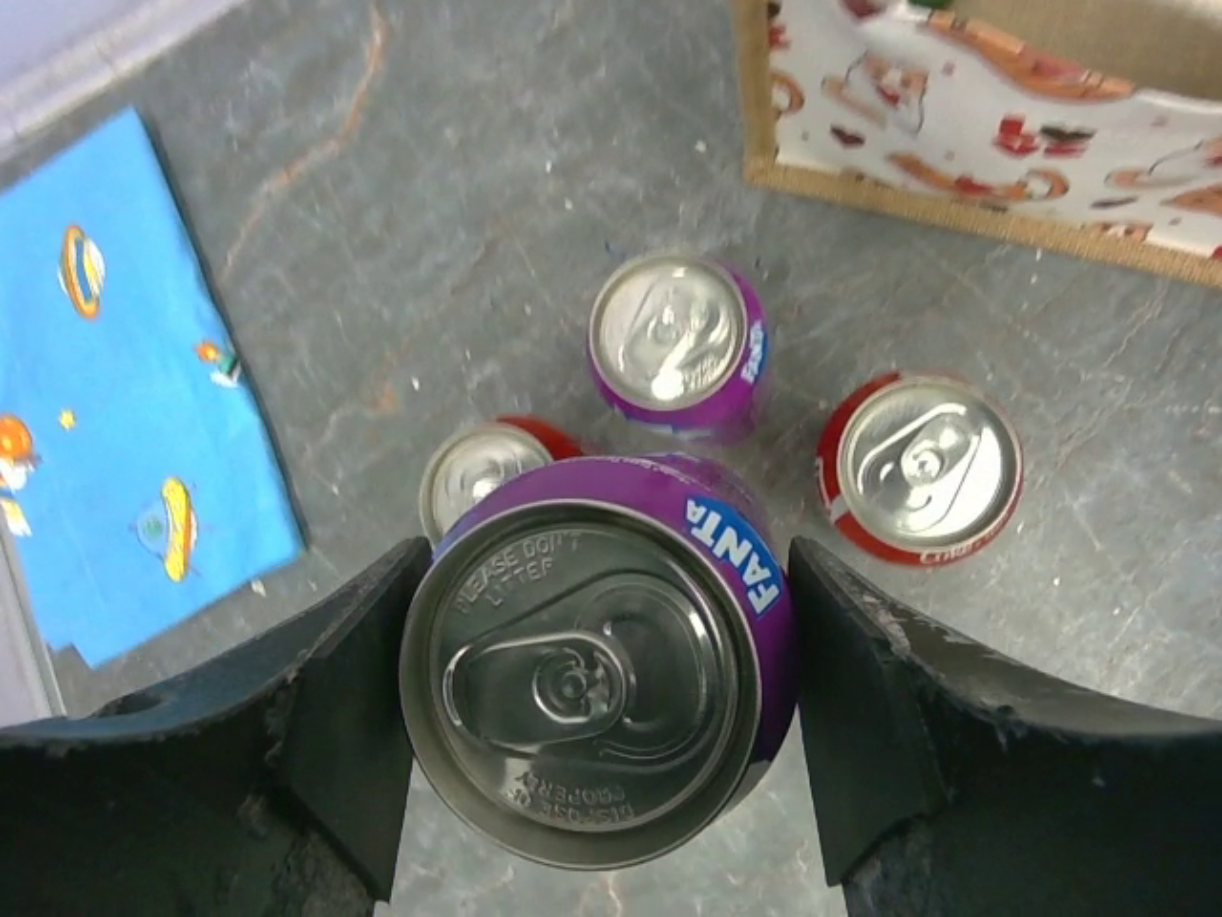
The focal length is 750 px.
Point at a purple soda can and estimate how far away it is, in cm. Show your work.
Position in the image: (600, 663)
Edge pixels: (593, 457), (603, 867)
Apparent span = sqrt((603 - 593)^2 + (867 - 457)^2) = 410 px
Real span ≈ 6.1 cm
Distance = focal length * real span / apparent span = 750 * 6.1 / 410 = 11.2 cm
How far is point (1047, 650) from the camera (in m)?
0.319
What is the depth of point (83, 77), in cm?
45.6
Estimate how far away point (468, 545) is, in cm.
11.0
